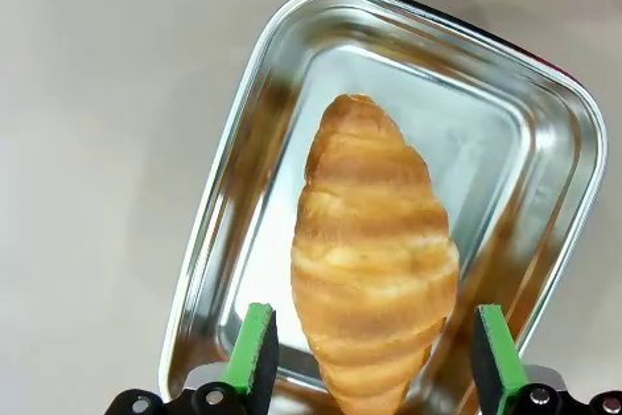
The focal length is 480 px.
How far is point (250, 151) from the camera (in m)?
0.177
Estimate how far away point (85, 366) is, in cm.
22.2
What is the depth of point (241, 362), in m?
0.109
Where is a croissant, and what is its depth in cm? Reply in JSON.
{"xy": [371, 254], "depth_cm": 17.1}
